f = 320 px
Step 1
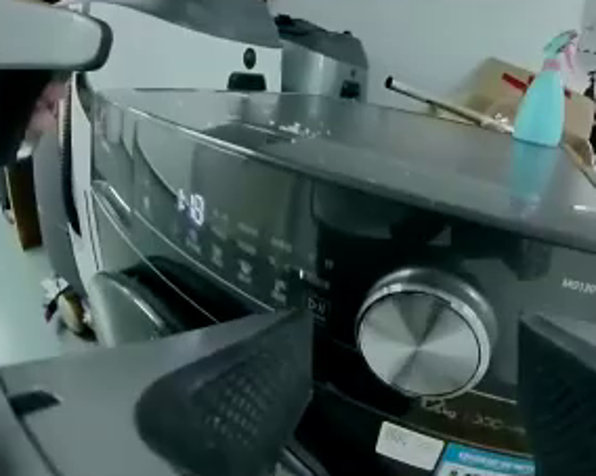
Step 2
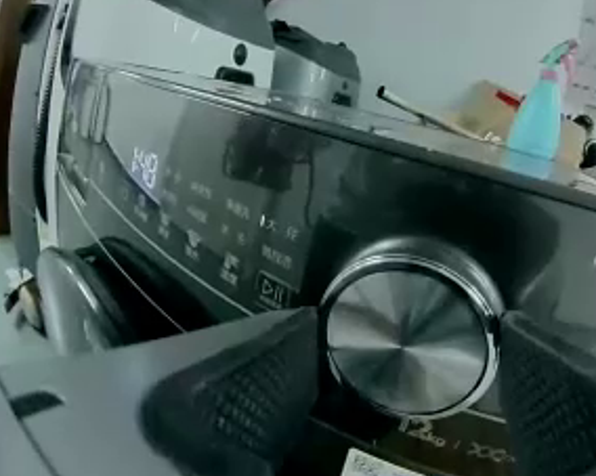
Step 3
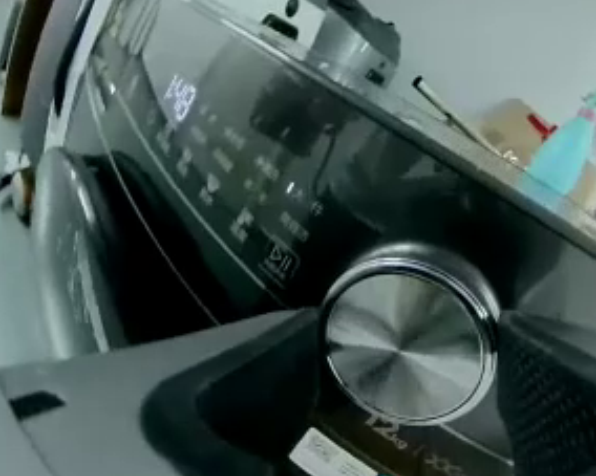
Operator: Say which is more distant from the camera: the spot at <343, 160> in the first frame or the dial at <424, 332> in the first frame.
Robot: spot at <343, 160> in the first frame
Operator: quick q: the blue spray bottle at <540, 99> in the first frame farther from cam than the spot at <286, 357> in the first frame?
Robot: yes
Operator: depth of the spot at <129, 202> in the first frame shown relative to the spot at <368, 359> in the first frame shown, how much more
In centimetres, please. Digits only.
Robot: 16.0
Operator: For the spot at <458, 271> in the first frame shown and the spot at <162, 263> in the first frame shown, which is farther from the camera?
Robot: spot at <162, 263> in the first frame shown
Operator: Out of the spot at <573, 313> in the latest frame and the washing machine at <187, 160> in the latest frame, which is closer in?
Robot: spot at <573, 313> in the latest frame
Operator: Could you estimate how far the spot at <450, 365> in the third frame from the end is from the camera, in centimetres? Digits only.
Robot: 13.1
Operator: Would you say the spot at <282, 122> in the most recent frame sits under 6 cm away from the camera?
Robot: no
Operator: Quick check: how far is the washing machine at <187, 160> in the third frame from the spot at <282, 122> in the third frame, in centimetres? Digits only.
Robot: 6.8
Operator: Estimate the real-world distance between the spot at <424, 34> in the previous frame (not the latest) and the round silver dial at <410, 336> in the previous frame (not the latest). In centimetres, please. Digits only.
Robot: 168.0
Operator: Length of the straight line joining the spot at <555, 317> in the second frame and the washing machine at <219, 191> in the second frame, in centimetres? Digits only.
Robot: 14.8
